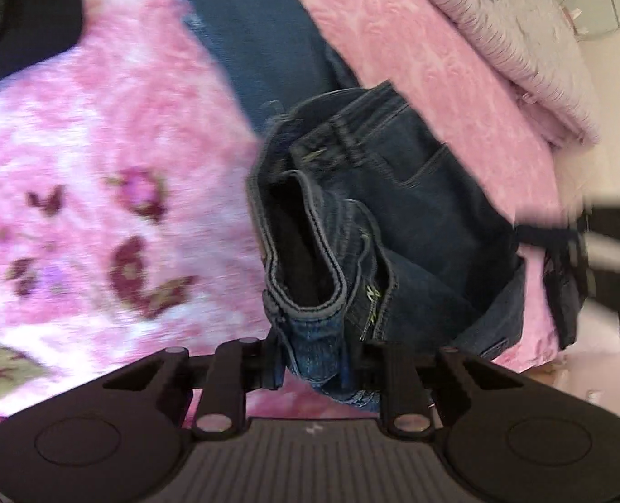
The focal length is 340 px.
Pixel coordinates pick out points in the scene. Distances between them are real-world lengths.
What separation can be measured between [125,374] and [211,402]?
29mm

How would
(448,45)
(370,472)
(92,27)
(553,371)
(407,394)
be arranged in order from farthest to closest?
(553,371), (448,45), (92,27), (407,394), (370,472)

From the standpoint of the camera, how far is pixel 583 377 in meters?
1.05

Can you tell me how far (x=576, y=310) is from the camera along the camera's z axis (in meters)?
0.81

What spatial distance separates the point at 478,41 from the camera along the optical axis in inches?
26.41

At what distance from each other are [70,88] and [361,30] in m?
0.42

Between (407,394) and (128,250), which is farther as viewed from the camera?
(128,250)

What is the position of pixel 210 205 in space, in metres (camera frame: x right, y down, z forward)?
(-0.079, -0.036, 0.259)

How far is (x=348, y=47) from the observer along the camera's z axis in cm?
41.1

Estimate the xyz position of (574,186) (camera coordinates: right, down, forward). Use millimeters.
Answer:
(1056, -261, 1034)

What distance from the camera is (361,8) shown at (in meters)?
0.44

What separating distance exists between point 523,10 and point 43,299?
4.153 ft

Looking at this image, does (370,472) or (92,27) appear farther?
(92,27)

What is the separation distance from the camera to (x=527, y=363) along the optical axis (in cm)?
73.7

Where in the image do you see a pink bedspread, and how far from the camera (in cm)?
(93, 147), 20.3 cm

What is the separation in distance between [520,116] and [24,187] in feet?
3.95

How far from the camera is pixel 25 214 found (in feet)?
0.55

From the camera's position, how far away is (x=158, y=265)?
0.742 feet
